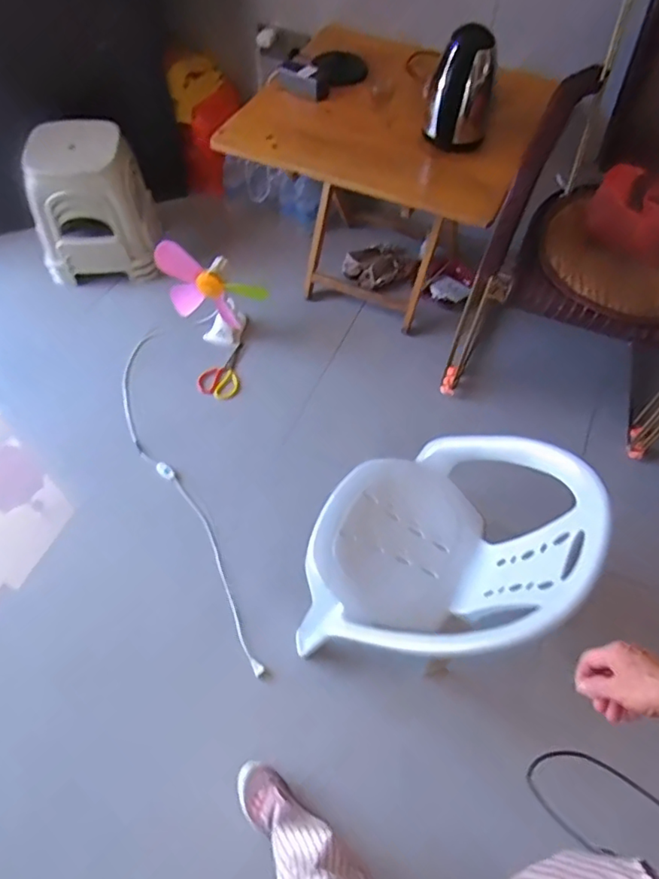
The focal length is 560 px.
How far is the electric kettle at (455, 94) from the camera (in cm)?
125.9
